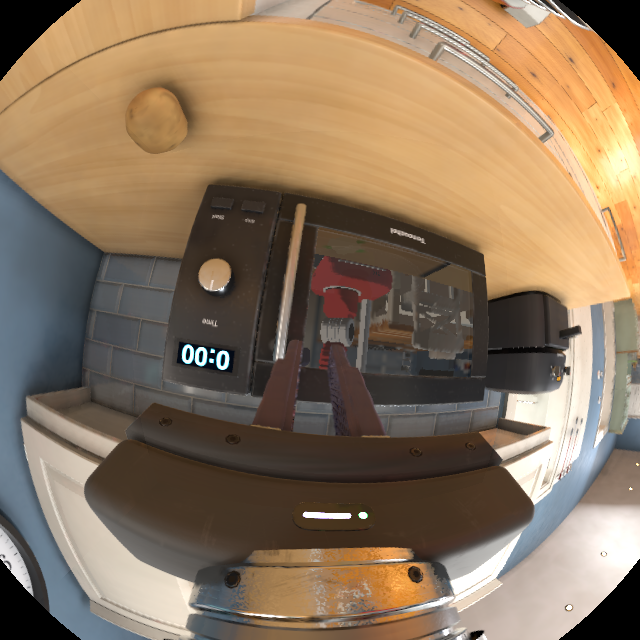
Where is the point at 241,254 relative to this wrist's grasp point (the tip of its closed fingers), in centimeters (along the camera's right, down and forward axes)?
(-9.3, -11.1, 7.2)

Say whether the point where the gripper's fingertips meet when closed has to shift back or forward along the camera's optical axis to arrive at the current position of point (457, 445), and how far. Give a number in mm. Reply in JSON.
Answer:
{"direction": "back", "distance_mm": 137}

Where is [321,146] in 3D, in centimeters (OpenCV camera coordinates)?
(0.2, -20.0, 22.7)

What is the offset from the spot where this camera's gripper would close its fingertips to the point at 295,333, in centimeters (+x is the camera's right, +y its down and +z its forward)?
(-2.5, -1.5, 7.4)

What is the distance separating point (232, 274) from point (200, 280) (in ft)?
0.123

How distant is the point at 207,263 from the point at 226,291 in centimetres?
4.0

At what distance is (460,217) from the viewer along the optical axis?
311 millimetres

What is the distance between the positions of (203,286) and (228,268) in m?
0.035

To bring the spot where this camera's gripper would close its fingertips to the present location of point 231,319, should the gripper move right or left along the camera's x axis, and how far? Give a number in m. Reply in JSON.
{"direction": "left", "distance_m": 0.099}

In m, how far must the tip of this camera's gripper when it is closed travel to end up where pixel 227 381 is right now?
0.121

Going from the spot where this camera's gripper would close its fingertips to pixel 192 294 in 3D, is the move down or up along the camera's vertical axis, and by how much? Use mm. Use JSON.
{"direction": "up", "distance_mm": 61}

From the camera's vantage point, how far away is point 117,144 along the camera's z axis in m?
0.179

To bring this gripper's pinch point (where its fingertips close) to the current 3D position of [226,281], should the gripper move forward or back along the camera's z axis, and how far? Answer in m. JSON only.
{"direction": "forward", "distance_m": 0.043}

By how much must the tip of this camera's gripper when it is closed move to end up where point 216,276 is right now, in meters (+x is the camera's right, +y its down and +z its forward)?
(-0.111, -0.079, 0.041)

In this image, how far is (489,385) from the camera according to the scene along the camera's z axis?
24.10 inches

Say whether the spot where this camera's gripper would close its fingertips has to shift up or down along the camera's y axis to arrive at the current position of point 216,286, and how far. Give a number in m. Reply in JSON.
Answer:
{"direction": "up", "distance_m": 0.067}

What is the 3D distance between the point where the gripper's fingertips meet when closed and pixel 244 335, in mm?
104

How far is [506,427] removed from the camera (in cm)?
74.6

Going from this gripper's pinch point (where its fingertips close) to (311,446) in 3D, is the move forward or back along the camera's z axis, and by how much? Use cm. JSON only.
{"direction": "back", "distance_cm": 13.9}

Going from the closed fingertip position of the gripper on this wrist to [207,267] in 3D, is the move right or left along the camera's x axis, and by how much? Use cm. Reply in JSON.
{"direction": "left", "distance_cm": 12.2}
